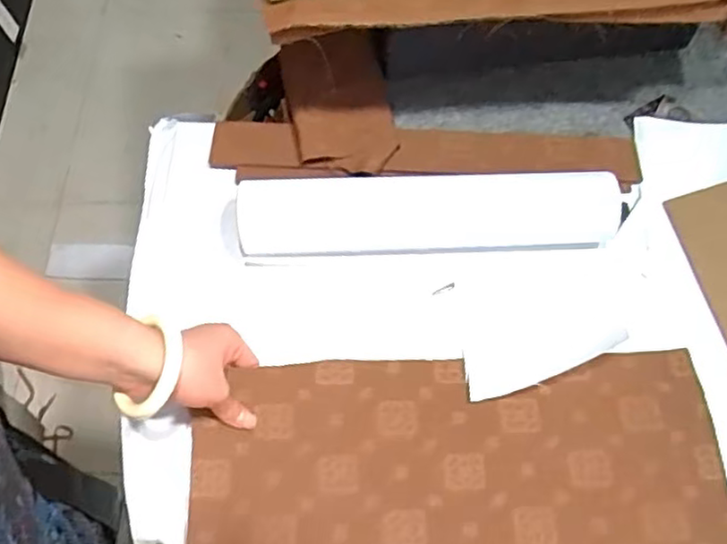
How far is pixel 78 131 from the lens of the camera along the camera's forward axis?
1622 mm

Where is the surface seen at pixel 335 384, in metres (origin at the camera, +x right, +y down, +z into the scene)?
(-0.025, 0.100, 0.592)

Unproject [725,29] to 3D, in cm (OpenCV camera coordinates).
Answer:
(41.0, -27.5, 75.3)

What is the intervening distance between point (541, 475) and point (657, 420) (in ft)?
0.38

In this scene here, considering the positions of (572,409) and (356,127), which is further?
(356,127)

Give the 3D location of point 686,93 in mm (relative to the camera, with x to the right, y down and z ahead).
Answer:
(356, -197, 735)

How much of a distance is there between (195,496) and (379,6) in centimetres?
43.2

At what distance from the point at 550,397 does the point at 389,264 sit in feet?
0.63

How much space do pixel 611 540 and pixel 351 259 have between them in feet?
1.09

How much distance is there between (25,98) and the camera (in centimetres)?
164.9

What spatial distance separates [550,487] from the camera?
56.9 cm

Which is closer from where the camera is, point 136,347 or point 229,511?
point 136,347

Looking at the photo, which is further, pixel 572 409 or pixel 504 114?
pixel 504 114

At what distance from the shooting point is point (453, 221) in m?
0.65

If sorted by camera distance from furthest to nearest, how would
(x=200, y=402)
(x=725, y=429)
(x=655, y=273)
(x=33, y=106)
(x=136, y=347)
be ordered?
(x=33, y=106) → (x=655, y=273) → (x=725, y=429) → (x=200, y=402) → (x=136, y=347)

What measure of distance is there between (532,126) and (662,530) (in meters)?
0.41

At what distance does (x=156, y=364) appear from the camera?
1.594ft

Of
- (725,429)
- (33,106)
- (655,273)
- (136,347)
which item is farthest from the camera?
(33,106)

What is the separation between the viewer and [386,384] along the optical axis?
1.960 feet

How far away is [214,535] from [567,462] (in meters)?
0.30

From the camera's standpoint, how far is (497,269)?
2.122 feet

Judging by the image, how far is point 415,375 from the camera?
1.980ft

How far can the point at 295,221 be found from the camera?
64.4cm
